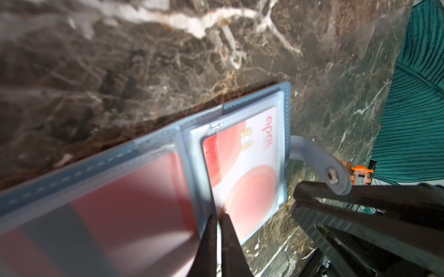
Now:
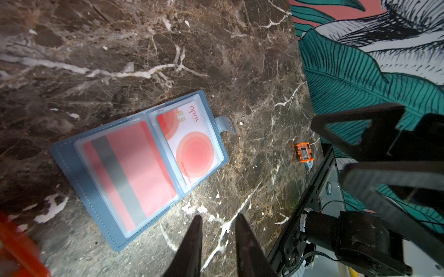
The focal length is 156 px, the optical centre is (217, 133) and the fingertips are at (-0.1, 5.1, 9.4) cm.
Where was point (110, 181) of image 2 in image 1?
out of view
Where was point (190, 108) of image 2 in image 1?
[266, 122]
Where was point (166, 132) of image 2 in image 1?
[214, 172]
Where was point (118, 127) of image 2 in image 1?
[113, 173]
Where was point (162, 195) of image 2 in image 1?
out of view
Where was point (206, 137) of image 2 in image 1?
[274, 174]
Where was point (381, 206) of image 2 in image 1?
out of view
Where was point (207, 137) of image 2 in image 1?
[275, 174]
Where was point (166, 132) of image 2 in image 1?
[214, 171]
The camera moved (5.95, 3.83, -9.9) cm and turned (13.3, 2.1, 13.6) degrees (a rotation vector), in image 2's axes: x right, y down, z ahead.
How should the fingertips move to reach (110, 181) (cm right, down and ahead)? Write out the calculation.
In image 1: out of view, so can't triangulate
Depth: about 13.9 cm
Right of the camera: about -9.6 cm
Down from the camera: about 4.0 cm
From the fingertips = (right, down, depth) - fingertips = (-9.6, 4.0, 13.9) - (-0.1, 5.1, 9.4) = (-9.5, -1.1, 4.5) cm
Between the fingers? no
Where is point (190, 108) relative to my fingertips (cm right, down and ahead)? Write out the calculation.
In image 1: (266, 122)
Lens distortion: small
With the camera's turn undone = (266, 122) rotated by (-13.3, -2.1, -13.6) degrees = (260, 147)
Parallax in x = 260 - 190 = 70 px
Pixels from centre = 260 - 217 = 43 px
Depth = (focal length * move right - pixels from centre * move ahead) / parallax = (156 * 5.95 - 43 * (-9.9)) / 70 = (928.2 - (-425.7)) / 70 = 1353.9 / 70 = 19.3 cm
Right of the camera: about -3.3 cm
Down from the camera: about -2.9 cm
From the fingertips = (right, down, depth) - fingertips = (-3.3, -2.9, 19.3) - (-0.1, 5.1, 9.4) = (-3.2, -8.0, 9.9) cm
Between the fingers? no
